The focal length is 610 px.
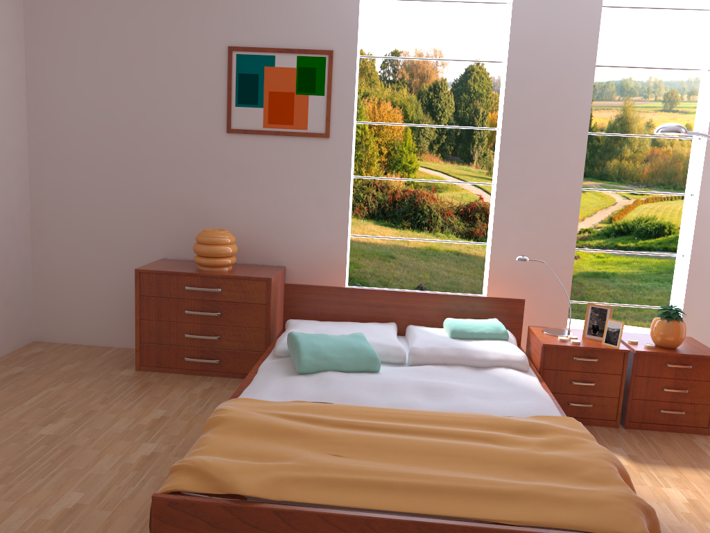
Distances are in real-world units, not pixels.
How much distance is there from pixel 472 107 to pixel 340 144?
2.36 meters

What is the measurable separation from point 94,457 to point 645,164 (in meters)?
4.91

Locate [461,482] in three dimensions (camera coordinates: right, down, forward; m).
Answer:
(0.33, 0.67, 1.90)

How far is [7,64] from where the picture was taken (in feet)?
12.1

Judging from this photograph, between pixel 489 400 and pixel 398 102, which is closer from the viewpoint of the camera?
pixel 489 400

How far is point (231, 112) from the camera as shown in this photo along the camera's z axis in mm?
3805

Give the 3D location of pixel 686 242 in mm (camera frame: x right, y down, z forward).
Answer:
(2043, -148, 3794)

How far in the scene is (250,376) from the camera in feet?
9.46

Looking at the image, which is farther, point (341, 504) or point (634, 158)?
point (634, 158)

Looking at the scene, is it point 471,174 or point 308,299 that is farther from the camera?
point 471,174

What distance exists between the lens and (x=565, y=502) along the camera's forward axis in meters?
1.83

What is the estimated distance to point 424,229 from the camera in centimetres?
591

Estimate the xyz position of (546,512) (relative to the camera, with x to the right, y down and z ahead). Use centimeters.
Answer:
(56, 72, 179)

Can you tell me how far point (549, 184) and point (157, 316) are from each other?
248cm

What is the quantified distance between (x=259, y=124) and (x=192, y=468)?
7.92 ft

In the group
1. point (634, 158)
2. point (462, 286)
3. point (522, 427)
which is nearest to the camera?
point (522, 427)

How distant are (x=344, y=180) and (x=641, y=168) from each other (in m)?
3.06

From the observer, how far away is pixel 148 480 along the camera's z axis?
2.45 meters

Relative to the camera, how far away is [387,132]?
577cm

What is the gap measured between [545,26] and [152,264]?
2733 millimetres

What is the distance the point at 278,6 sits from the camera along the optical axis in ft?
12.1

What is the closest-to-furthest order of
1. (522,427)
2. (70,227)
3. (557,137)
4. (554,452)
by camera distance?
1. (554,452)
2. (522,427)
3. (557,137)
4. (70,227)

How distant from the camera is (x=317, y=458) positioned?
201 cm
